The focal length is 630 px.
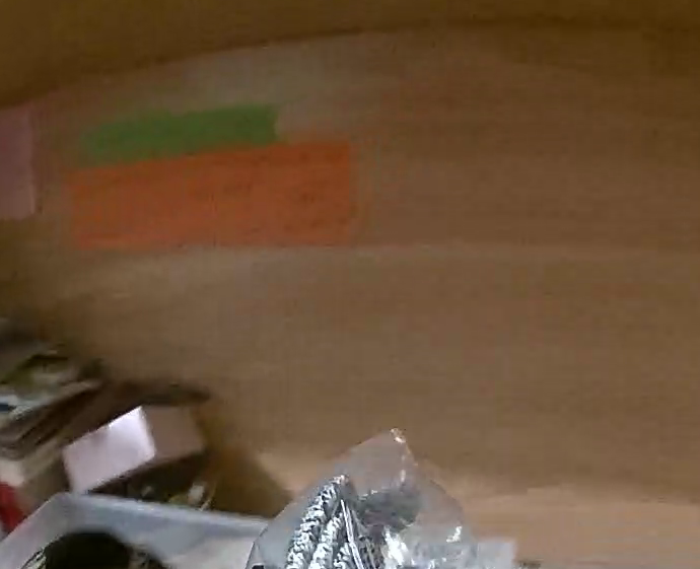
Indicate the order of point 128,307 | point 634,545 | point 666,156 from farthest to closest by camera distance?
point 128,307, point 634,545, point 666,156

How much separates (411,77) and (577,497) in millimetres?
282

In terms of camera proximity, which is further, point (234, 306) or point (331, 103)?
point (234, 306)

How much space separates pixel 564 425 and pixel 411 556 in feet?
0.92

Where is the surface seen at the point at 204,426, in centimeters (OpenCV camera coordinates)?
(-10.5, 10.0, 43.2)

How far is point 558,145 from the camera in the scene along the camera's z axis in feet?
1.12

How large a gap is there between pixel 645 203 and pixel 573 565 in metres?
0.25

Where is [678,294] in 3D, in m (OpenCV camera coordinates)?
(0.193, -0.003, 0.336)

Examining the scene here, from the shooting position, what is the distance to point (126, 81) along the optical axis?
1.299 feet

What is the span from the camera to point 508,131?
0.35m

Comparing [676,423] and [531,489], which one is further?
[531,489]

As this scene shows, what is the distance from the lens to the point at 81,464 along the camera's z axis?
36.9cm

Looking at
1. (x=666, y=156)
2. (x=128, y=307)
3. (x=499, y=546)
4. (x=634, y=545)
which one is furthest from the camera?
(x=128, y=307)

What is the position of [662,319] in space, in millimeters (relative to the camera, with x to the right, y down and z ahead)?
(186, 13, 342)

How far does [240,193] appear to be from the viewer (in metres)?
0.39

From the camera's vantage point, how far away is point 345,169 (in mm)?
375

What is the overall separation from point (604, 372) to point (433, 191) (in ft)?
0.49

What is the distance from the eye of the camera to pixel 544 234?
1.157 feet

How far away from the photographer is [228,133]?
38.7cm

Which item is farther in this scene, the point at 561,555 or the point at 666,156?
the point at 561,555

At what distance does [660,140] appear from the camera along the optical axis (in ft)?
1.06

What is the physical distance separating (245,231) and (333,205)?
0.198 feet

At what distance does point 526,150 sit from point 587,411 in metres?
0.16
